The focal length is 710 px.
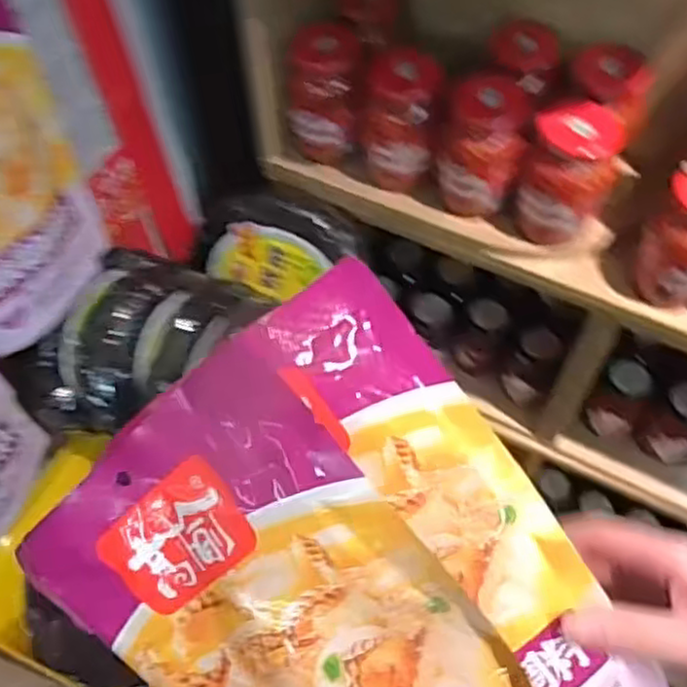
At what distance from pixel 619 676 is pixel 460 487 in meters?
0.140

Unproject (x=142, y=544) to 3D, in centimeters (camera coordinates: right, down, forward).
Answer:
(-9.7, 9.7, 33.8)

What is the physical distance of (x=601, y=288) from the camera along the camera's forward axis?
0.699m

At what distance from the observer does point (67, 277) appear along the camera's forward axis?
0.665m

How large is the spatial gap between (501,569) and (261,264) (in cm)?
53.6

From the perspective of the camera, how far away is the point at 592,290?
705mm

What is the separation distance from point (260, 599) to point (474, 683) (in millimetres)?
103

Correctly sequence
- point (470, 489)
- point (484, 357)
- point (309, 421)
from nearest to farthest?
1. point (309, 421)
2. point (470, 489)
3. point (484, 357)

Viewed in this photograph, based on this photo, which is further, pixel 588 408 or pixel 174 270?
pixel 588 408

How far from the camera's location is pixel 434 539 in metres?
0.346

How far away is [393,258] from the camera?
96.9 cm

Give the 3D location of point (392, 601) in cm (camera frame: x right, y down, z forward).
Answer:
(2.2, 11.5, 31.0)

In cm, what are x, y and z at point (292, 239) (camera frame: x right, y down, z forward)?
(-5.6, -11.2, 79.4)

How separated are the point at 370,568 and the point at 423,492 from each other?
54 mm

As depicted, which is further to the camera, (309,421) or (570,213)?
(570,213)

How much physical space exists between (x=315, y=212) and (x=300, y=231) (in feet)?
0.129

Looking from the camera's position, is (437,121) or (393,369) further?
(437,121)

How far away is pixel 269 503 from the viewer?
309 mm

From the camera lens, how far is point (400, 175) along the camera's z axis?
0.734 m

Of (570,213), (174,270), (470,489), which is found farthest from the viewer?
(174,270)

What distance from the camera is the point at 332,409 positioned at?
1.136 feet

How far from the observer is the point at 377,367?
349 mm

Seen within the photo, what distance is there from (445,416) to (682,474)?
0.679 m
